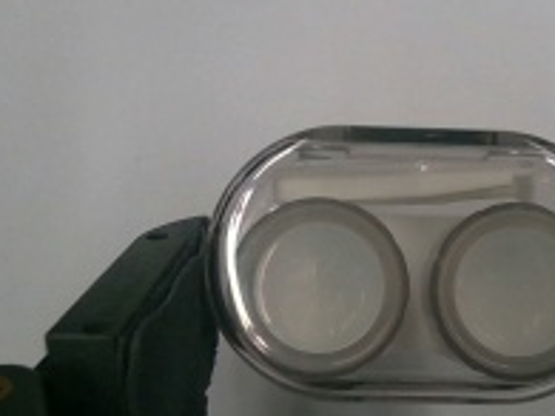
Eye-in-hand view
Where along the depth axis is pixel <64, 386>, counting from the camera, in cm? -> Roughly 6.8 cm from the viewpoint.
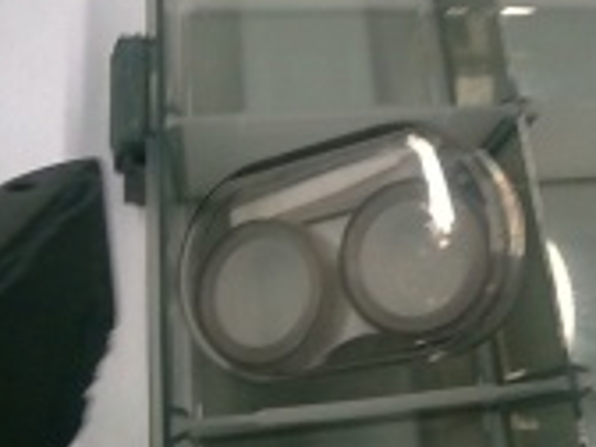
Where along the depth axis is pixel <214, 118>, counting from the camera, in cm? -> Roughly 13.1 cm from the viewpoint.
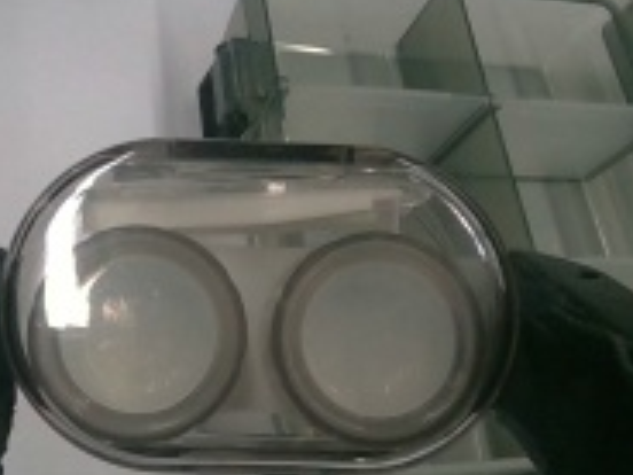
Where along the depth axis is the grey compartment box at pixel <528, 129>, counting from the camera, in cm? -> Roughly 23.4 cm from the viewpoint.
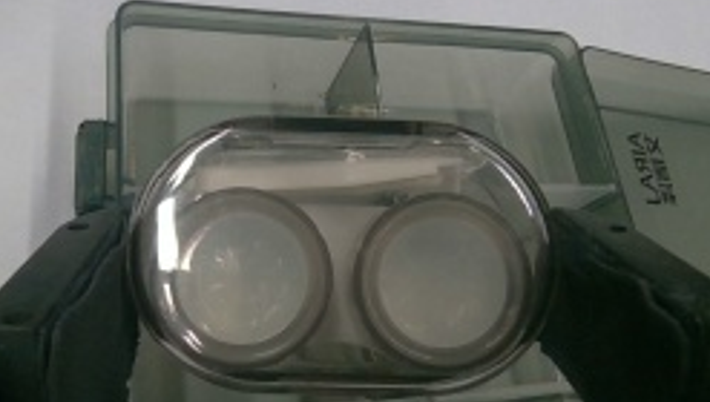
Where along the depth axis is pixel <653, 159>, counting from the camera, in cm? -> Roughly 21.5 cm from the viewpoint.
